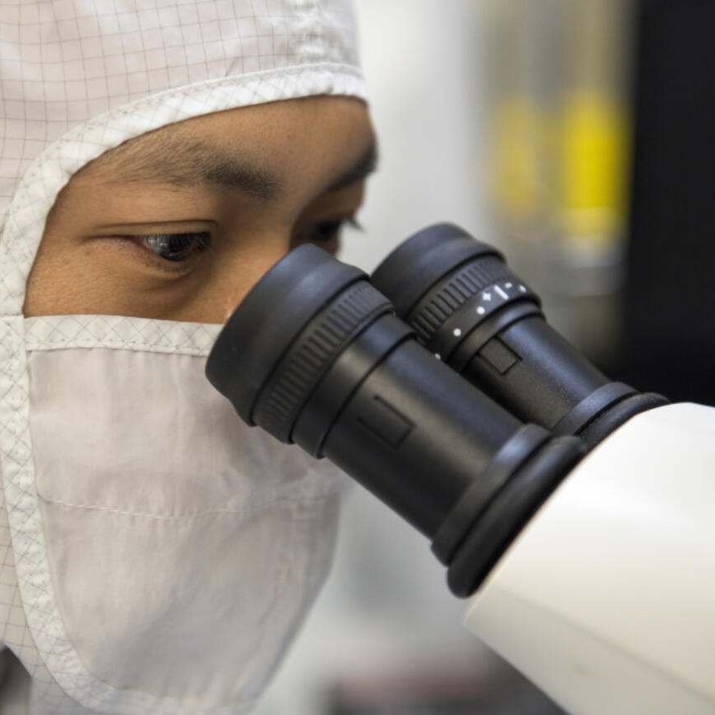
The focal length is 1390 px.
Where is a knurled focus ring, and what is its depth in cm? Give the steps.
Pixel: (314, 356)
Edges: (259, 425), (369, 284)
Size in pixels = √((369 − 259)² + (425 − 284)²) = 179 px
Actual size ≈ 4.0 cm
Depth = focal length × actual size / size in pixels = 1390 × 4.0 / 179 = 31.1 cm
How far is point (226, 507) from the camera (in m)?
0.36
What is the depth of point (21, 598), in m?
0.35
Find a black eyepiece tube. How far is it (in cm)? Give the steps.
Pixel: (386, 410)
Edges: (246, 300), (527, 520)
Size in pixels = √((527 − 246)² + (520 − 300)²) = 357 px
Actual size ≈ 7.9 cm
Depth = focal length × actual size / size in pixels = 1390 × 7.9 / 357 = 30.8 cm
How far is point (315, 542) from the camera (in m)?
0.39
